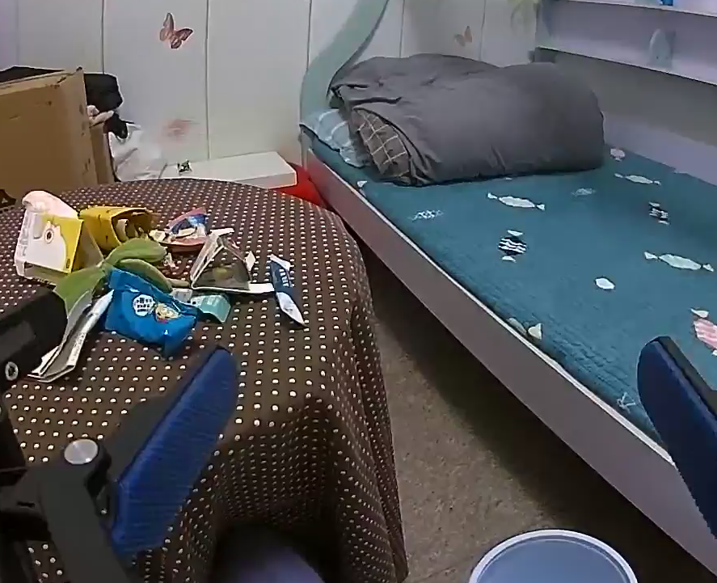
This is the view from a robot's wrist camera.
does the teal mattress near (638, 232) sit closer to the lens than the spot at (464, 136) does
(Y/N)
Y
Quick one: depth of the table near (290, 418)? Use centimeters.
33.2
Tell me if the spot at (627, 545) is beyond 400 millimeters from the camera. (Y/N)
Y
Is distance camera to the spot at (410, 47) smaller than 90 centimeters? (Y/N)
N
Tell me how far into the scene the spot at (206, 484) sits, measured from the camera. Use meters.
0.310
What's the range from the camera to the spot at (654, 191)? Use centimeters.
141.8
